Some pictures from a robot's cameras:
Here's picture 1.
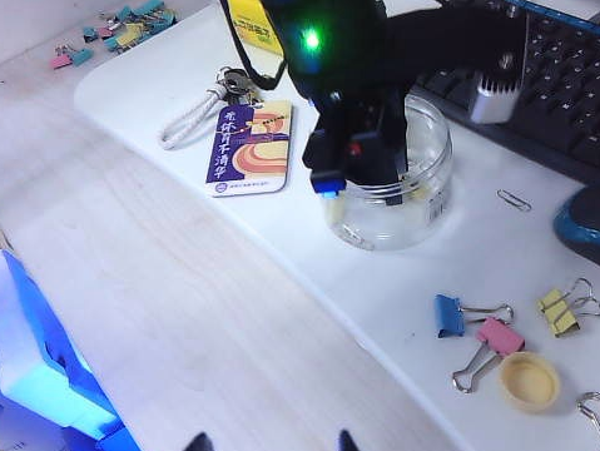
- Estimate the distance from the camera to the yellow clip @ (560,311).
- About 343 mm.
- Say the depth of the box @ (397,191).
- It's roughly 354 mm from the lens.
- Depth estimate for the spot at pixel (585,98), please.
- 430 mm or so.
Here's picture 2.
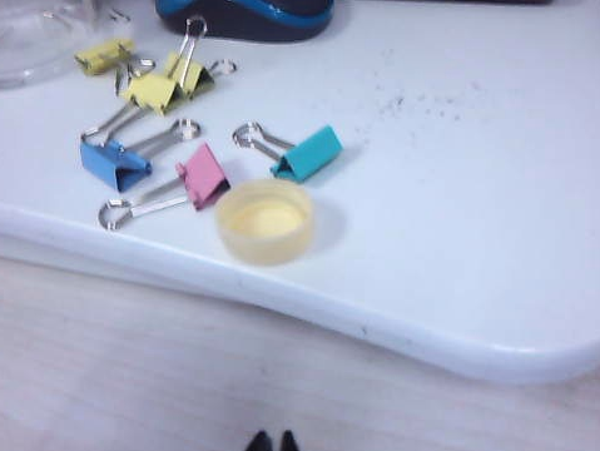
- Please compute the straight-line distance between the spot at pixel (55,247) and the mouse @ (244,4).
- About 155 mm, straight-line.
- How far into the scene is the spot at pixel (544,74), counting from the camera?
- 267 mm, roughly.
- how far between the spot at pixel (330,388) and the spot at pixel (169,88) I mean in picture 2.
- My estimate is 151 mm.
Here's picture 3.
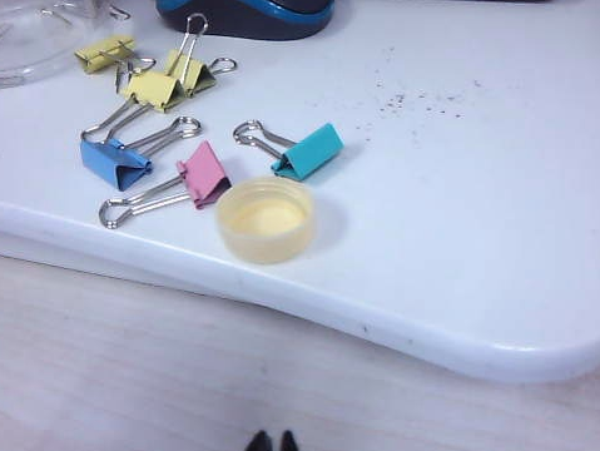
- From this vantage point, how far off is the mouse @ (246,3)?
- The mouse @ (246,3) sits about 293 mm away.
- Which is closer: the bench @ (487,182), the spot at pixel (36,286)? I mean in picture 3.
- the bench @ (487,182)
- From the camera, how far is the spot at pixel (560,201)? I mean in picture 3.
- I'd say 203 mm.
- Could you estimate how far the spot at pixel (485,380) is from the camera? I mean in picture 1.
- Approximately 336 mm.
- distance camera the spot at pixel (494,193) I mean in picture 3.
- I'd estimate 208 mm.
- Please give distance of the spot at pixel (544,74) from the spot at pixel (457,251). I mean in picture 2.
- About 128 mm, straight-line.
